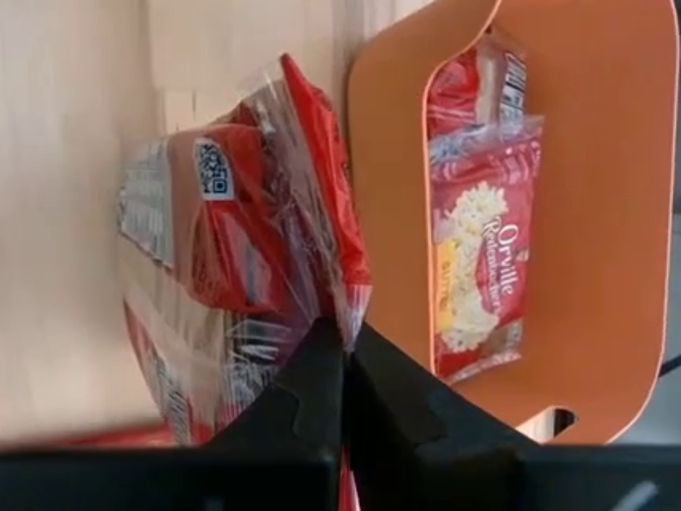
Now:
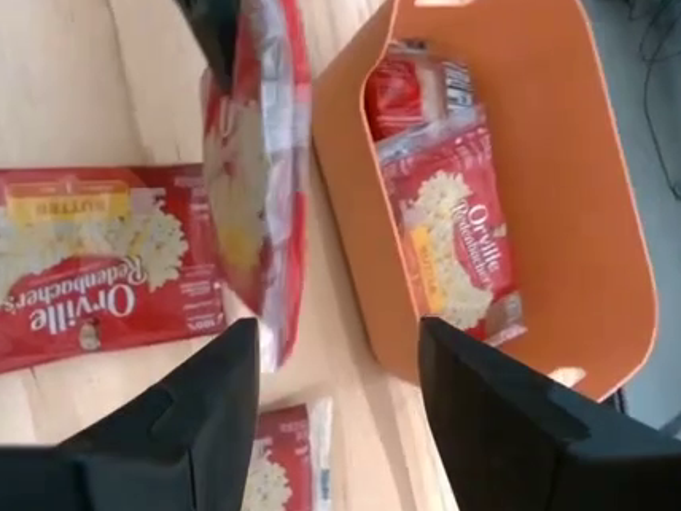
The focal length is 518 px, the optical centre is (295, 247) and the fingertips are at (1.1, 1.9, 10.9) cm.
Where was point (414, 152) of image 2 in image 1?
[461, 156]
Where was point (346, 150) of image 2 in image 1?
[390, 139]
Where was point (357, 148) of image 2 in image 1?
[406, 142]
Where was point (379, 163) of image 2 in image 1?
[427, 162]
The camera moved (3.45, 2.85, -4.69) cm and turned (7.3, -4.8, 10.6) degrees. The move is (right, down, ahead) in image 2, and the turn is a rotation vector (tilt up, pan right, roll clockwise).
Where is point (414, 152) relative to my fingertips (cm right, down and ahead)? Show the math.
Match in image 1: (461, 156)
Lens distortion: small
Without the rotation = (461, 156) rotated by (-7.3, 4.8, -10.6) degrees = (493, 188)
Parallax in x = 493 - 414 = 79 px
Pixels from centre = 493 - 295 = 198 px
Depth = (focal length * move right - pixels from centre * move ahead) / parallax = (518 * 3.45 - 198 * (-4.69)) / 79 = (1787.1 - (-928.62)) / 79 = 2715.72 / 79 = 34.4 cm
Right of the camera = (x - centre x) * depth / focal length = (414 - 295) * 34.4 / 518 = 7.9 cm
Down from the camera = (y - centre y) * depth / focal length = (152 - 247) * 34.4 / 518 = -6.3 cm
From the fingertips = (right, down, depth) - fingertips = (7.9, -6.3, 34.4) - (1.1, 1.9, 10.9) = (6.8, -8.2, 23.5) cm
Between the fingers? no
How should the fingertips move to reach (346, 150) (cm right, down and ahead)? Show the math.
Match in image 1: (390, 139)
Lens distortion: small
Without the rotation = (390, 139) rotated by (-7.3, 4.8, -10.6) degrees = (417, 185)
Parallax in x = 417 - 346 = 71 px
Pixels from centre = 417 - 295 = 122 px
Depth = (focal length * move right - pixels from centre * move ahead) / parallax = (518 * 3.45 - 122 * (-4.69)) / 71 = (1787.1 - (-572.18)) / 71 = 2359.28 / 71 = 33.2 cm
Right of the camera = (x - centre x) * depth / focal length = (346 - 295) * 33.2 / 518 = 3.3 cm
Down from the camera = (y - centre y) * depth / focal length = (150 - 247) * 33.2 / 518 = -6.2 cm
From the fingertips = (right, down, depth) - fingertips = (3.3, -6.2, 33.2) - (1.1, 1.9, 10.9) = (2.2, -8.1, 22.3) cm
Between the fingers? no
